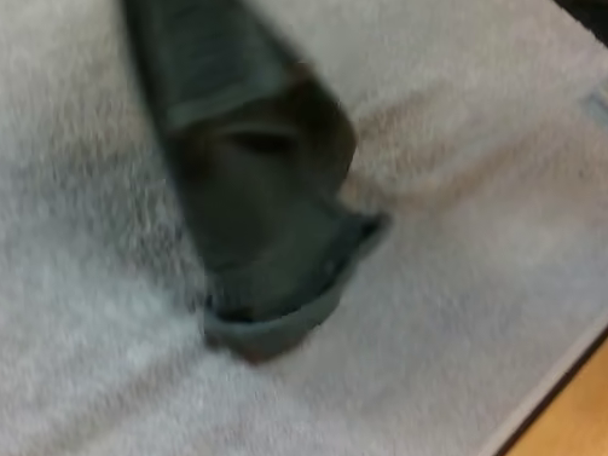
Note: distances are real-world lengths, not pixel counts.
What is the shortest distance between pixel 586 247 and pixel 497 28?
157 mm

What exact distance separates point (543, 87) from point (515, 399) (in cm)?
20.8

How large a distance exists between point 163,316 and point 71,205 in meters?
0.073

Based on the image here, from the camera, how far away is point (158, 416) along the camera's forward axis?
33.3 centimetres

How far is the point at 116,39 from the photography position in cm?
43.8

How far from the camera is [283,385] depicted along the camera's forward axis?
1.170 ft

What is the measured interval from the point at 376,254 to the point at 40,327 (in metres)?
0.175

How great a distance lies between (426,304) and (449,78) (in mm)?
153

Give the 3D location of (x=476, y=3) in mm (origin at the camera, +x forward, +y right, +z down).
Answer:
(497, 114, -149)

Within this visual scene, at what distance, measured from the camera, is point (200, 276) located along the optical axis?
37.0 centimetres

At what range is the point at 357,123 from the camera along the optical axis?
433mm

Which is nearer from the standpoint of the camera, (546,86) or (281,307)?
(281,307)

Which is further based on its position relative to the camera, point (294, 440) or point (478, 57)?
point (478, 57)

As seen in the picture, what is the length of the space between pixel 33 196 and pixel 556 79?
0.331 meters

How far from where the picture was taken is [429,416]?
0.369 m

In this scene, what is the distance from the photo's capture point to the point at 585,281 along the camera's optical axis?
42.5 centimetres

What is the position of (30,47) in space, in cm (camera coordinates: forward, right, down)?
(41.4, -15.2, -10.0)

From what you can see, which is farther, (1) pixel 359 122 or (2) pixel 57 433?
(1) pixel 359 122

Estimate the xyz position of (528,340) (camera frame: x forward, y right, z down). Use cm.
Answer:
(40.0, 12.2, 6.1)

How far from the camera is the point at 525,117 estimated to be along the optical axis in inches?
18.32

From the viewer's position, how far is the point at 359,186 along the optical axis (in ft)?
1.360
